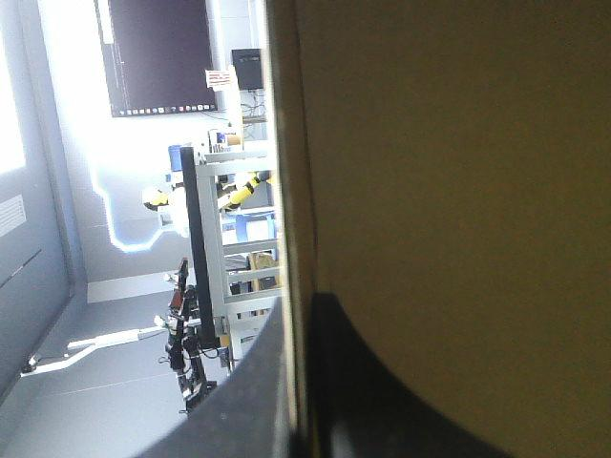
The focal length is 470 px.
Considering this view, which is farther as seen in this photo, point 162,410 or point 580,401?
point 162,410

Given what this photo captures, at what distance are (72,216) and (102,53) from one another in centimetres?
176.1

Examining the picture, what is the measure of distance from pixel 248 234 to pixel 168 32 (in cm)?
224.2

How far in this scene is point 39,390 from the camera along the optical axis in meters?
4.052

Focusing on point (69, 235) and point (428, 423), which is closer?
point (428, 423)

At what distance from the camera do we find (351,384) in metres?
0.077

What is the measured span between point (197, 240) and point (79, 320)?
3998mm

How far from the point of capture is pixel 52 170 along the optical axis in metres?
4.967

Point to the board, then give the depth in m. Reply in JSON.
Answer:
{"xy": [449, 191], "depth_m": 0.158}

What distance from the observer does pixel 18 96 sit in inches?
177.63

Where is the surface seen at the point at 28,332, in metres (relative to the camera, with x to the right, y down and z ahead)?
(-2.499, 1.166, 4.366)

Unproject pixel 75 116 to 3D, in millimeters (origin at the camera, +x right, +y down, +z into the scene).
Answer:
(-2344, -923, 4953)

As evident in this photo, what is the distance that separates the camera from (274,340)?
0.305 ft

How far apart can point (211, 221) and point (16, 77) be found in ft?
12.341

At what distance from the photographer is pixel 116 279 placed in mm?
5518

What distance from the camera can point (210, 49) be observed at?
4978 millimetres

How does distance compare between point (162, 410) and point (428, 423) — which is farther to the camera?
point (162, 410)

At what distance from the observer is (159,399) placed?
396.6 centimetres
